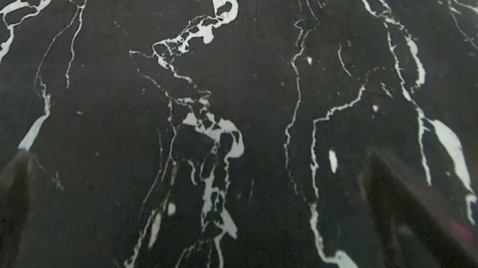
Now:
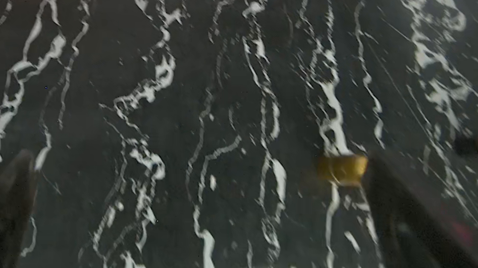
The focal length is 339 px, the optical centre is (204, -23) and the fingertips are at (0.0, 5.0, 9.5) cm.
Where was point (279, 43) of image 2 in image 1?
out of view
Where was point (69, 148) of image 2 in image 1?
[81, 115]
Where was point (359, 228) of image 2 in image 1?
out of view
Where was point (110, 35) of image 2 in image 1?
out of view
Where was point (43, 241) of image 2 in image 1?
out of view
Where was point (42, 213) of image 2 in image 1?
[29, 226]
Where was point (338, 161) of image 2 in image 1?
out of view
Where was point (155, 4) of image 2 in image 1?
out of view
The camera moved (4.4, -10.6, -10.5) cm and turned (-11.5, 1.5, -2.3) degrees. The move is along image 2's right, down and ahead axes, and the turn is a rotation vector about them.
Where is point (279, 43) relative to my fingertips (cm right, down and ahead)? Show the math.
In image 1: out of view, so can't triangulate
Depth ≈ 32.0 cm
Right of the camera ≈ 7.1 cm
Down from the camera ≈ 5.8 cm
From the fingertips = (right, down, depth) − fingertips = (7.1, 5.8, 32.0) − (0.0, 5.0, 9.5) = (7.1, 0.8, 22.5) cm
Is that point where the fingertips would close? no
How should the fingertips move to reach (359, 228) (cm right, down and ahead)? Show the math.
In image 1: out of view, so can't triangulate
Depth ≈ 25.5 cm
Right of the camera ≈ 11.7 cm
Down from the camera ≈ 17.8 cm
From the fingertips = (right, down, depth) − fingertips = (11.7, 17.8, 25.5) − (0.0, 5.0, 9.5) = (11.7, 12.8, 16.0) cm
Is that point where the fingertips would close? no
